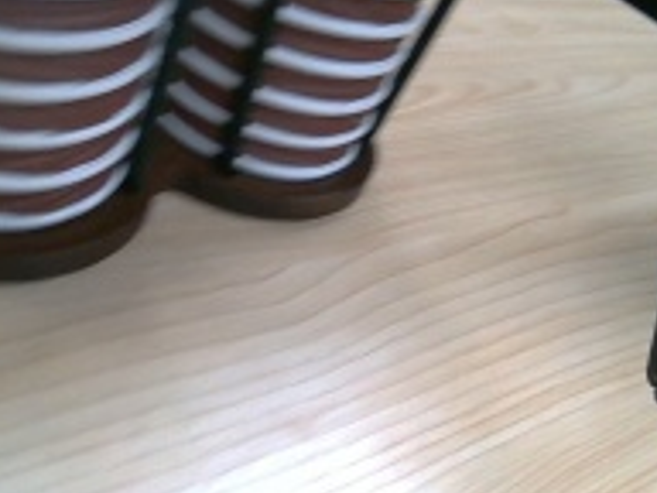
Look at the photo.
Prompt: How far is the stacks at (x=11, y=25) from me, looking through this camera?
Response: about 152 mm

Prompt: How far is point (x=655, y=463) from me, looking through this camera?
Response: about 240 mm

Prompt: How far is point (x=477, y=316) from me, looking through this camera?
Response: about 261 mm

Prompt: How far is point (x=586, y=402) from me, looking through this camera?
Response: about 249 mm

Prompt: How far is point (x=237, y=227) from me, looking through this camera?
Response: about 250 mm

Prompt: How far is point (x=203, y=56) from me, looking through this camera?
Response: about 232 mm

